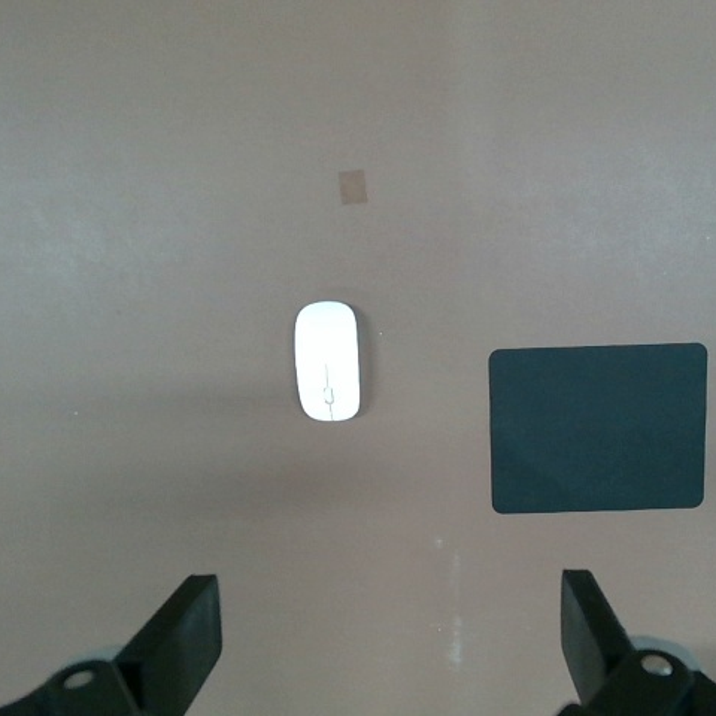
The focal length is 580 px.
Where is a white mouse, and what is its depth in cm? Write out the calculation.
Position in the image: (327, 336)
Opposite edges: (323, 301), (330, 419)
Span in the image = sqrt((330 - 323)**2 + (419 - 301)**2) = 118 px
Physical span ~ 11.1 cm
Distance = focal length * physical span / span in the image = 580 * 11.1 / 118 = 54.6 cm
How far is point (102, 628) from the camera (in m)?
0.590
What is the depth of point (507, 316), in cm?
54.2
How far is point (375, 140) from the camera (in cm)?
52.3
